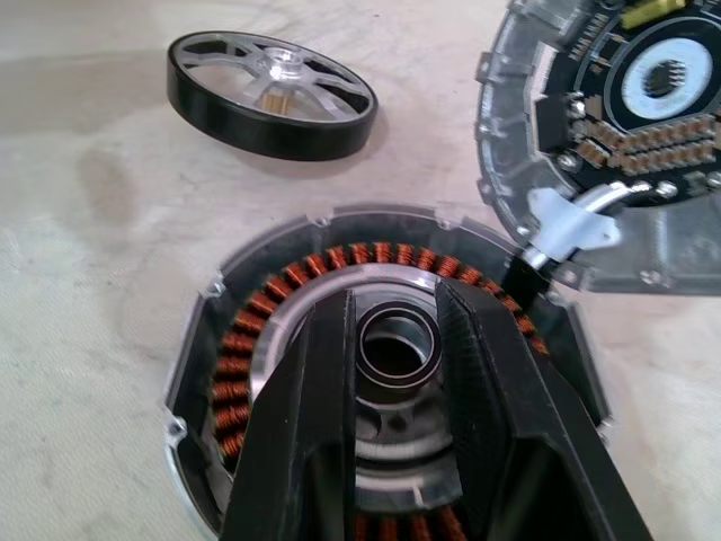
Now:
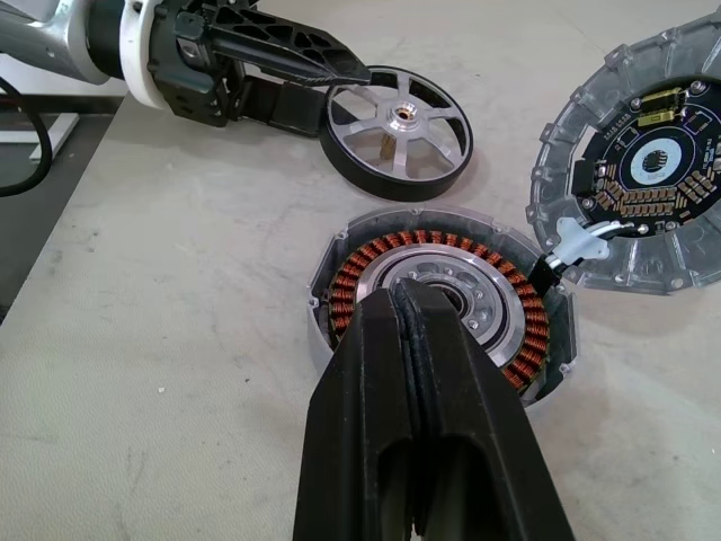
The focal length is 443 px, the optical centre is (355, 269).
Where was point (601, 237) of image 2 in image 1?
[602, 212]
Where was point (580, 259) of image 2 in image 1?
[576, 250]
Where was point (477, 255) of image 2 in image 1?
[424, 268]
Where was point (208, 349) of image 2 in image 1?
[43, 521]
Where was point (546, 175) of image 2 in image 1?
[497, 129]
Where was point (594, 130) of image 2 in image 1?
[552, 49]
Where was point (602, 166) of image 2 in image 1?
[576, 101]
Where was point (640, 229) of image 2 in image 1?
[662, 191]
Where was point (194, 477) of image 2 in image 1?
out of view
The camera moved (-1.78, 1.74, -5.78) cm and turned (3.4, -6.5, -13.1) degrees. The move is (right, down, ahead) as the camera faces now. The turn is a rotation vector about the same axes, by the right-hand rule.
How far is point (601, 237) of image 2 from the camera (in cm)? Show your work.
Same point in image 1: (602, 212)
Lens distortion: small
Corrected for the turn = (602, 212) rotated by (-3.4, 6.5, 13.1) degrees = (676, 303)
Parallax in x = 676 - 601 = 75 px
Pixels from centre = 676 - 355 = 321 px
Depth = (focal length × move right - pixels from centre × move ahead) / parallax = (443 × (-1.78) - 321 × (-5.78)) / 75 = (-788.54 - (-1855.38)) / 75 = 1066.84 / 75 = 14.2 cm
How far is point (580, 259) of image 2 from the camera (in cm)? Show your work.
Same point in image 1: (576, 250)
Lens distortion: small
Corrected for the turn = (576, 250) rotated by (-3.4, 6.5, 13.1) degrees = (638, 336)
Parallax in y = 336 - 259 = 77 px
Pixels from centre = 336 - 269 = 67 px
Depth = (focal length × move down - pixels from centre × move ahead) / parallax = (443 × 1.74 - 67 × (-5.78)) / 77 = (770.82 - (-387.26)) / 77 = 1158.08 / 77 = 15.0 cm
